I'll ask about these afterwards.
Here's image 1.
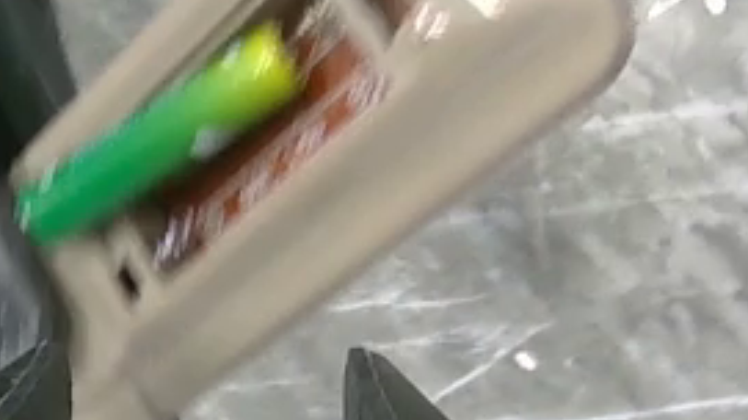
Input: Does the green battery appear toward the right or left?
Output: left
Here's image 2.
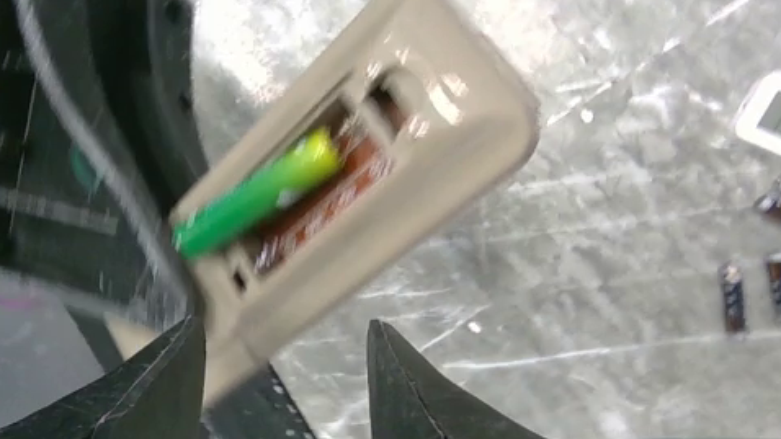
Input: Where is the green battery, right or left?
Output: left
